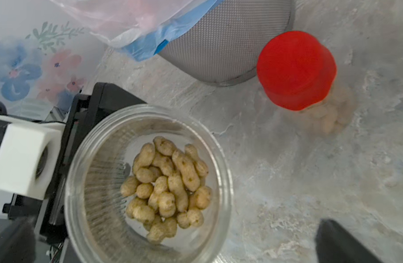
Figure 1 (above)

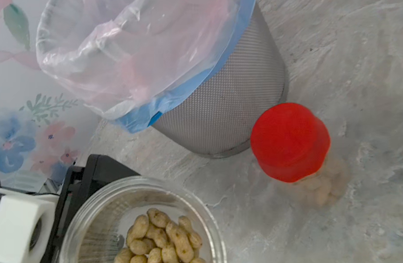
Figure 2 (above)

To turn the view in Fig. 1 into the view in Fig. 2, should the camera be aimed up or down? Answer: up
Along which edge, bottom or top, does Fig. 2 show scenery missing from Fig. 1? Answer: top
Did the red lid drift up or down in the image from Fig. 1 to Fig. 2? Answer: down
